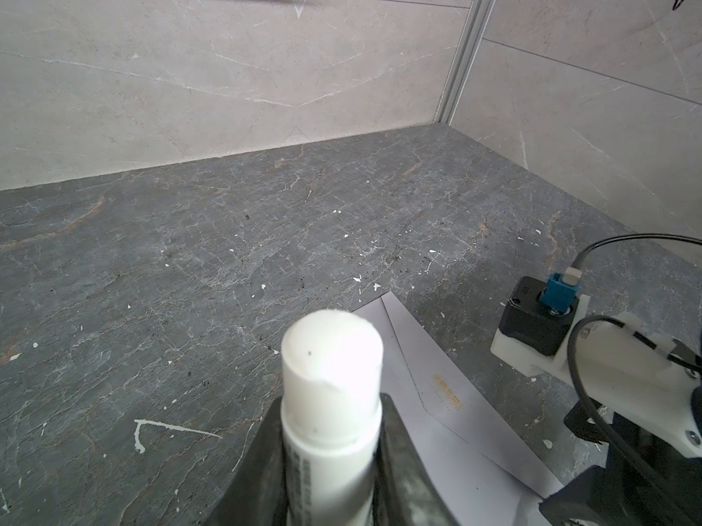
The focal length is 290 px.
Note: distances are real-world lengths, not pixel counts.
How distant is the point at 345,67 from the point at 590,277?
534 mm

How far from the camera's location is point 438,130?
73.8 centimetres

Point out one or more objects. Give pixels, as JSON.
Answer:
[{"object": "uncapped white glue stick", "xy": [331, 364]}]

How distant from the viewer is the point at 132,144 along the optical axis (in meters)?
0.44

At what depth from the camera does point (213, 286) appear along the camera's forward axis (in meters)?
0.32

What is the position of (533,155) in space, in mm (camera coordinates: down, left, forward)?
(-230, -413, 689)

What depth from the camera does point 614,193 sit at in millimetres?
601

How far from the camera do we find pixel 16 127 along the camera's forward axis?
0.35 metres

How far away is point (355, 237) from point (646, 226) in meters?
0.57

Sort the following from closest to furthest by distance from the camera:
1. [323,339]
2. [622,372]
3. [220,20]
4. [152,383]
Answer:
1. [323,339]
2. [622,372]
3. [152,383]
4. [220,20]

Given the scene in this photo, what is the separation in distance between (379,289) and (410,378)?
10.4 cm

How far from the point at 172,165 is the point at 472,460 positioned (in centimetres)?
53.1

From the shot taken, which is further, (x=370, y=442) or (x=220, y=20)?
(x=220, y=20)

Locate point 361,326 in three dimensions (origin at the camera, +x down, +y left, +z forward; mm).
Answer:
(13, -2, 69)

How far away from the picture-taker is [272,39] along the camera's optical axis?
0.47 metres

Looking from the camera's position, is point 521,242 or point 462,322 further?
point 521,242

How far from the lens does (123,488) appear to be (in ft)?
0.65

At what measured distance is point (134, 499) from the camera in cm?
19.7
